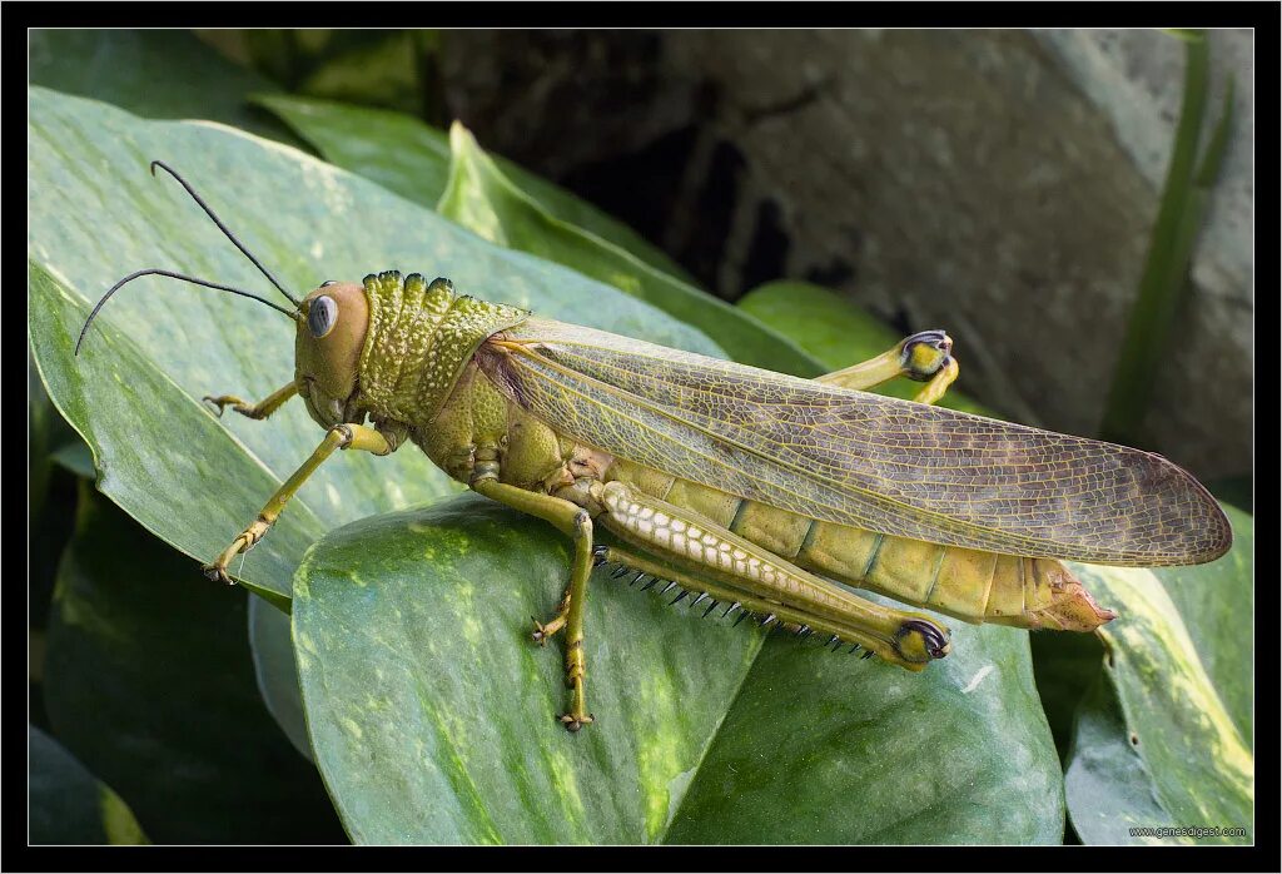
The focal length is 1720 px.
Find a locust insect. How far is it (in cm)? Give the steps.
Location: (733, 467)
Edge pixels: (87, 323), (1217, 556)
Size in pixels = sqrt((1217 - 87)**2 + (556 - 323)**2) = 1154 px
Actual size ~ 14.0 cm
Depth = focal length * actual size / size in pixels = 1720 * 14.0 / 1154 = 20.9 cm
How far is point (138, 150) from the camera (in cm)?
22.1
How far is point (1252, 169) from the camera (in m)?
0.289
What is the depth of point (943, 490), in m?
0.209
